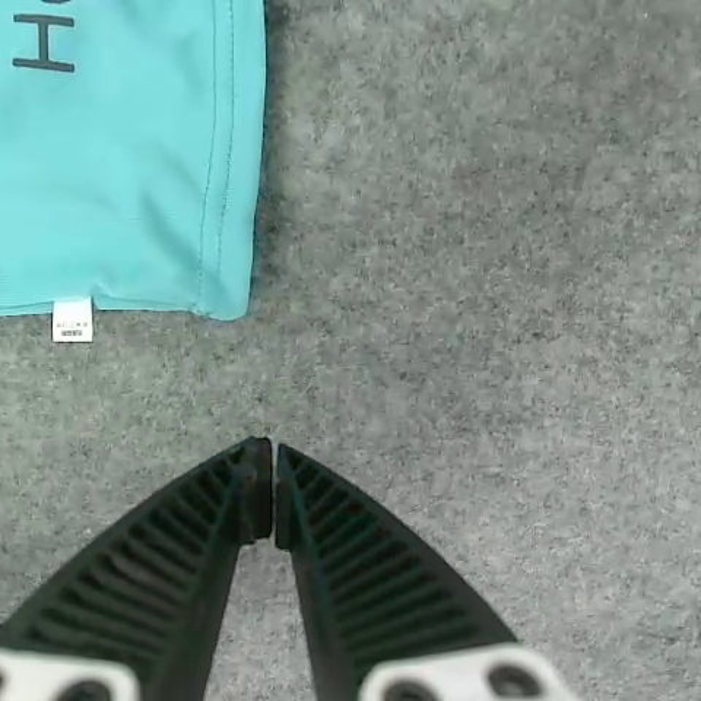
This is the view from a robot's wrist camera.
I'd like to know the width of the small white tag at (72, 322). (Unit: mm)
15 millimetres.

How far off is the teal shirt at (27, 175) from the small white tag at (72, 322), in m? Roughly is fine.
0.05 metres.

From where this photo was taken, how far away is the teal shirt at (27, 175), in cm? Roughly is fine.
23 centimetres.

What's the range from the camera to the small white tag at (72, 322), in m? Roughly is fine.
0.24 metres.

